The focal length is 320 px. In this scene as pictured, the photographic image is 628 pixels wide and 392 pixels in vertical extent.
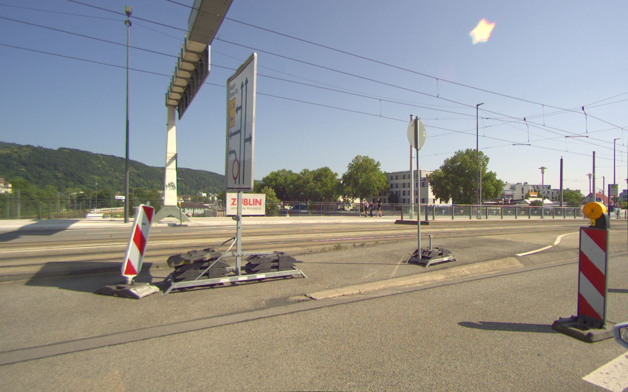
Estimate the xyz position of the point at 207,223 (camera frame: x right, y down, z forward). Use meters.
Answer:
(-6.78, 1.52, 20.11)

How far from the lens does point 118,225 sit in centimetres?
1758

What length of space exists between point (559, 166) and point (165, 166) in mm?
68576

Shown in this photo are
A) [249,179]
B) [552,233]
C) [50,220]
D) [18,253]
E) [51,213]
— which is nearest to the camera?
[249,179]

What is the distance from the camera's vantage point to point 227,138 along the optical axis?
233 inches

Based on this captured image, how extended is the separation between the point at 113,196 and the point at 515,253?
24.3 m

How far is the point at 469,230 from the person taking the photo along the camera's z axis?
1354cm

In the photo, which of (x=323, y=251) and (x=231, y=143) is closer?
(x=231, y=143)

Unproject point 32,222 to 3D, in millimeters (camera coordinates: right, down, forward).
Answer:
(-15145, 1240, 17174)

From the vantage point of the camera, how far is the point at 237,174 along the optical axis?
17.6ft

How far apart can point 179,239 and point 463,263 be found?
734cm

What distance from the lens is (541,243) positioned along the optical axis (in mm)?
9914

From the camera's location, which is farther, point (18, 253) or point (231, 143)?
point (18, 253)

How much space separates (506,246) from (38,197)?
26062 mm

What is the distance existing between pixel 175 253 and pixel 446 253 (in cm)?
591

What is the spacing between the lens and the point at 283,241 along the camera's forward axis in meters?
9.23

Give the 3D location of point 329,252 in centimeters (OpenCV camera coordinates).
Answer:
(32, 126, 781)

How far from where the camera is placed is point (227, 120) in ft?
19.2

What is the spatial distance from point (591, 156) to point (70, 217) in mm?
64581

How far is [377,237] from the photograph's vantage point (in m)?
10.6

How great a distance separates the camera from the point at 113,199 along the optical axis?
74.7 ft

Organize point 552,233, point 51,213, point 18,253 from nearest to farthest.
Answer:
point 18,253
point 552,233
point 51,213
